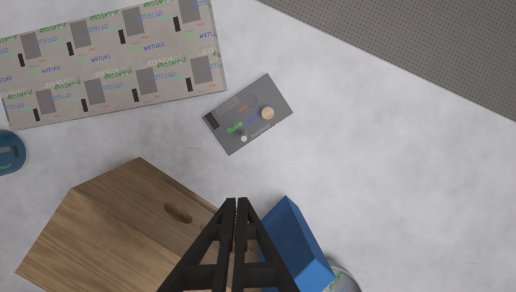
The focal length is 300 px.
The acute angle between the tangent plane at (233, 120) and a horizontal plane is 0°.
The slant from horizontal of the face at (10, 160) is 90°.
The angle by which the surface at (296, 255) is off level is 90°.
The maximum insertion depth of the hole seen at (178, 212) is 0.010 m.
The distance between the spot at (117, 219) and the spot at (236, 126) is 0.169 m.
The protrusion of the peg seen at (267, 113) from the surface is 0.016 m.
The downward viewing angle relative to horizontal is 82°.
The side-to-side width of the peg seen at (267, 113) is 0.014 m.
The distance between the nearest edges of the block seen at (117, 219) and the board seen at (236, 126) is 0.063 m.
